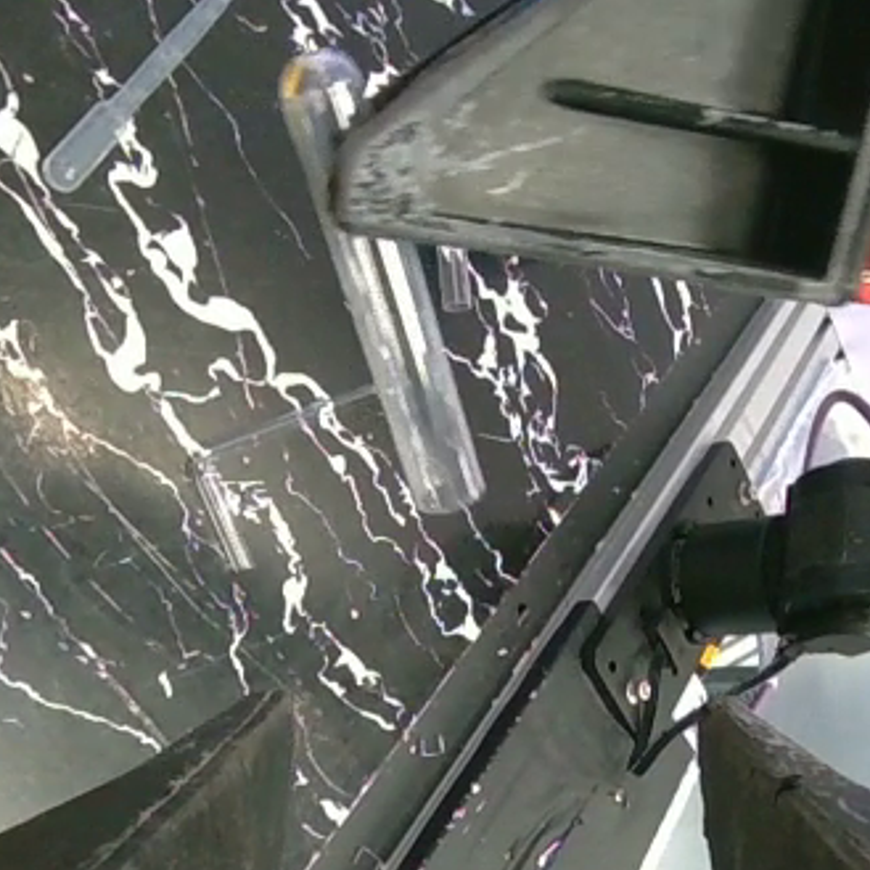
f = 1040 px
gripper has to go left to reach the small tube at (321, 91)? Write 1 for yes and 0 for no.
1

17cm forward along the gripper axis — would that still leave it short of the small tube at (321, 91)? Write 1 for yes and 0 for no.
0

